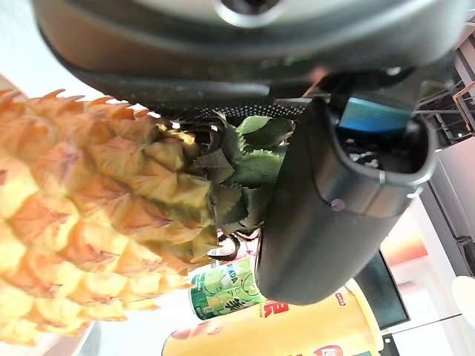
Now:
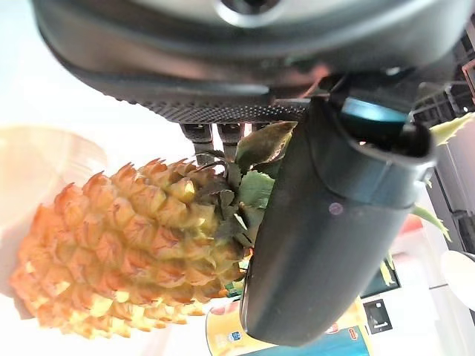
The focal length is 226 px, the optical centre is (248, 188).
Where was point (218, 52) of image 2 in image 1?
on the gripper
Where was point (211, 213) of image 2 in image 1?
moved
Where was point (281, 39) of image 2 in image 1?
on the gripper
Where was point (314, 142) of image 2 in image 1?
on the gripper
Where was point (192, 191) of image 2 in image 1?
moved
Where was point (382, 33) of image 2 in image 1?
on the gripper
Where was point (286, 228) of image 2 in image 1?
on the gripper
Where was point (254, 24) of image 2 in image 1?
on the gripper
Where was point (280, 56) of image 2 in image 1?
on the gripper
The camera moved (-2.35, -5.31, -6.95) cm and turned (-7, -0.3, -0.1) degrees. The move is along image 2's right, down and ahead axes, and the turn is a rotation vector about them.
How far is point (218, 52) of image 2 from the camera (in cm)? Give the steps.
Same point in image 1: it moves with the camera, so can't triangulate
Depth ≈ 4.3 cm
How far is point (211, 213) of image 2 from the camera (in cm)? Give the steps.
Same point in image 1: it moved, so can't triangulate
Depth ≈ 9.8 cm
